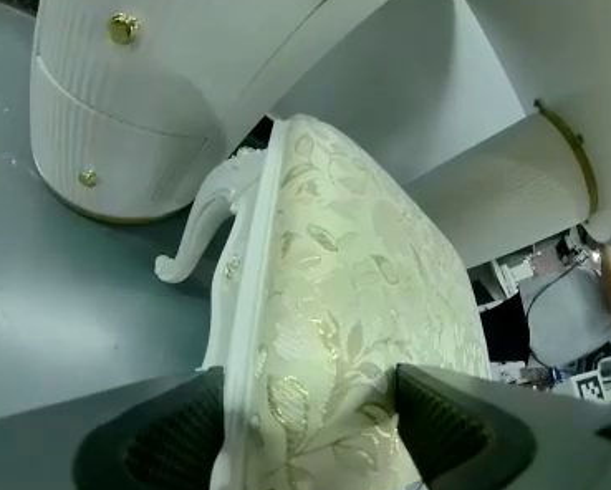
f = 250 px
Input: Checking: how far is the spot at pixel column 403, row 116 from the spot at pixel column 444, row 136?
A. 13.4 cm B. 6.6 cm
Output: A.
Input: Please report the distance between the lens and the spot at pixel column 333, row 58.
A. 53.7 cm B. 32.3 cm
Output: A.
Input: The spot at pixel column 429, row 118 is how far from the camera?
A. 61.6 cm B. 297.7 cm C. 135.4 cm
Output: A.
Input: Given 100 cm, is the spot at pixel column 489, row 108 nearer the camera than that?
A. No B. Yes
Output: B.
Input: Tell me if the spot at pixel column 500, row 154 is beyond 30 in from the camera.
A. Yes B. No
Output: B.
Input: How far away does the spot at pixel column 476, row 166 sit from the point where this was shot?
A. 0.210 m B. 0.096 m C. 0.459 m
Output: C.
